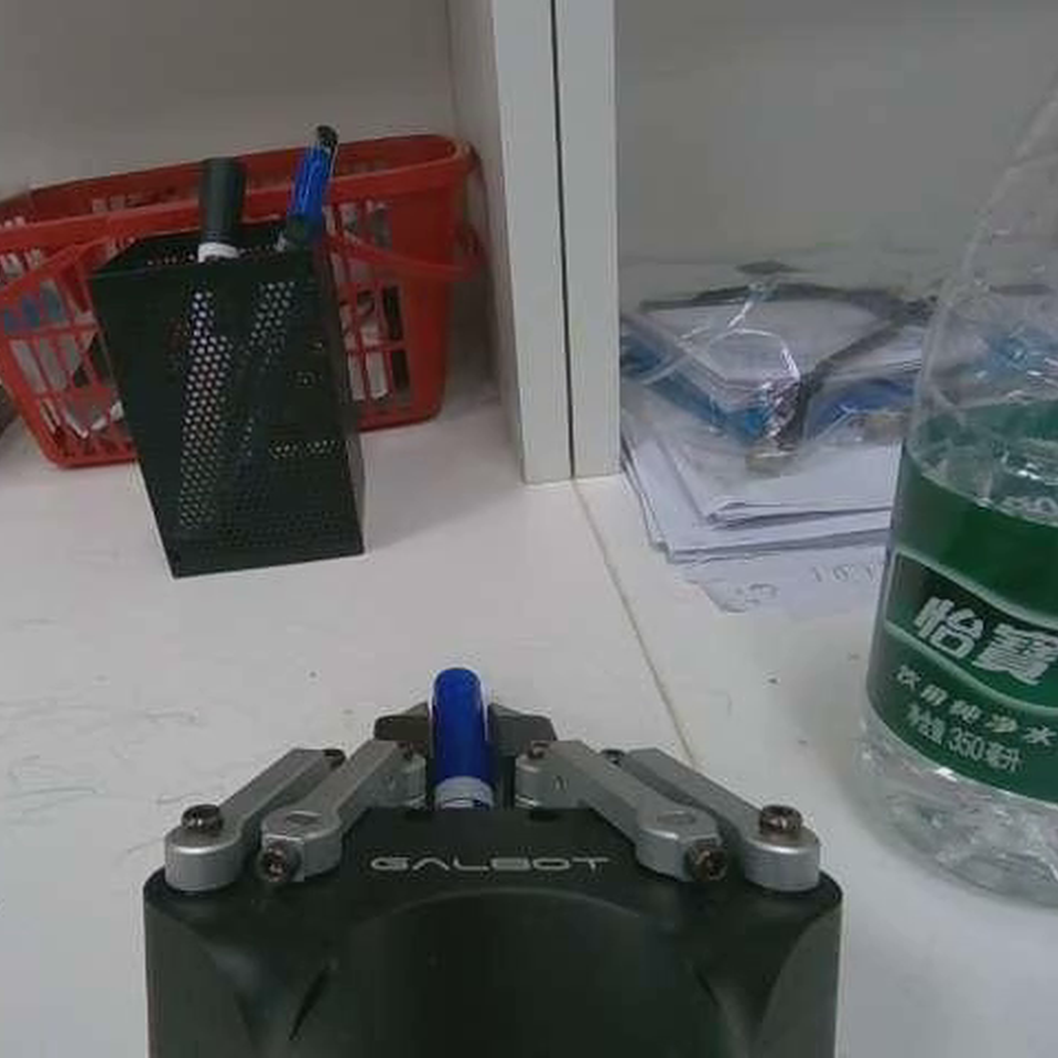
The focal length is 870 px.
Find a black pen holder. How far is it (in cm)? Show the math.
Location: (223, 351)
Edge pixels: (209, 262), (256, 565)
Size in pixels = √((256 − 209)² + (565 − 262)²) = 307 px
True size ≈ 10.7 cm
Depth = focal length × true size / size in pixels = 870 × 10.7 / 307 = 30.3 cm
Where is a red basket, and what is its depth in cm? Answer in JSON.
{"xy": [18, 258], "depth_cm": 35.3}
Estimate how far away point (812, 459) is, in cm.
30.6
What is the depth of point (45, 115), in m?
0.488
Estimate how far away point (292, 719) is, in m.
0.242
